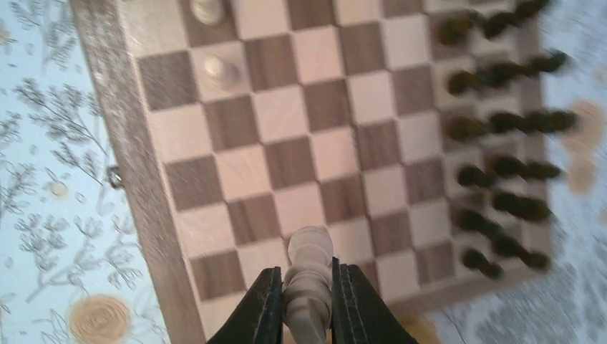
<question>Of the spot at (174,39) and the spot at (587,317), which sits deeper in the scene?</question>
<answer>spot at (587,317)</answer>
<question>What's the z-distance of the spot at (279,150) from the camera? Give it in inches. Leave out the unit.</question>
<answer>7.5</answer>
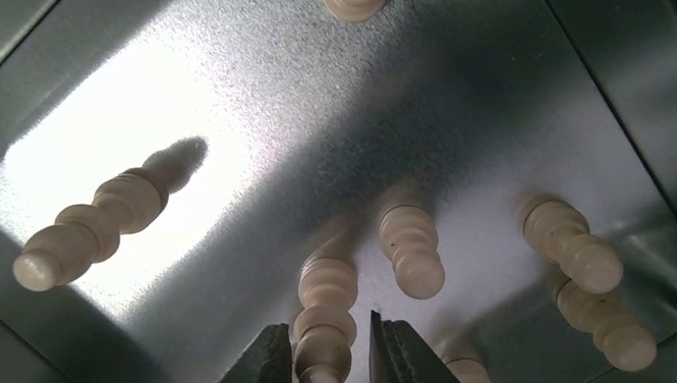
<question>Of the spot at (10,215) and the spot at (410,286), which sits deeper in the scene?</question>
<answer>spot at (10,215)</answer>
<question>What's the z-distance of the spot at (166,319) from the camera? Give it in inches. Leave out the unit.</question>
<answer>5.4</answer>
